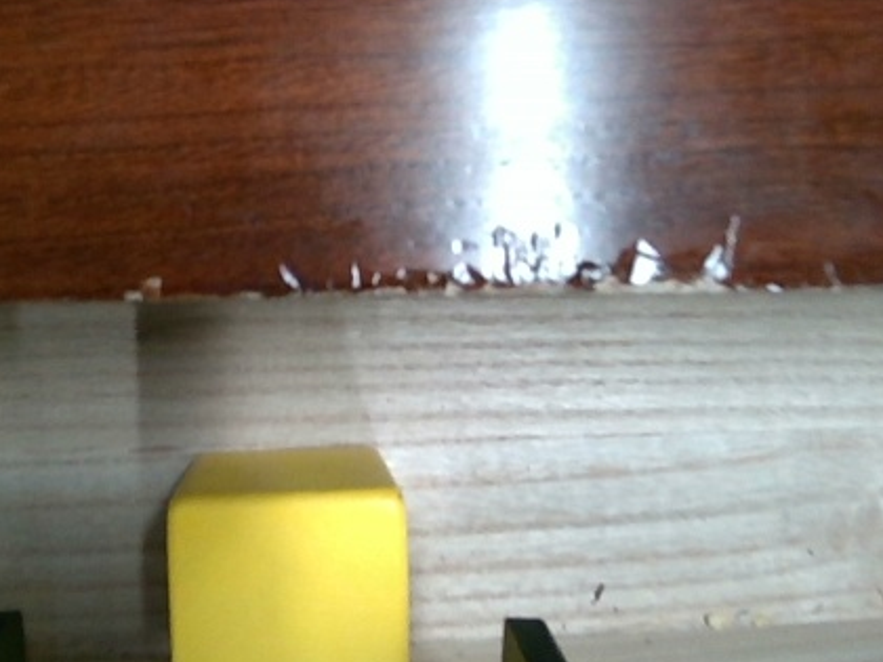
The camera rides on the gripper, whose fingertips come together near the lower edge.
Question: Compute the lateral displacement of the block from the center of the fingertips. (Unit: centimeters)
Answer: Right by 0.3 cm

Question: How far should the end effector advance along its axis to be level with the block? (Unit: centimeters)
Answer: 0.5 cm

Question: How far up or down in the gripper frame must the TCP shift to be aligned with the block? (Unit: centimeters)
Answer: Up by 0.9 cm

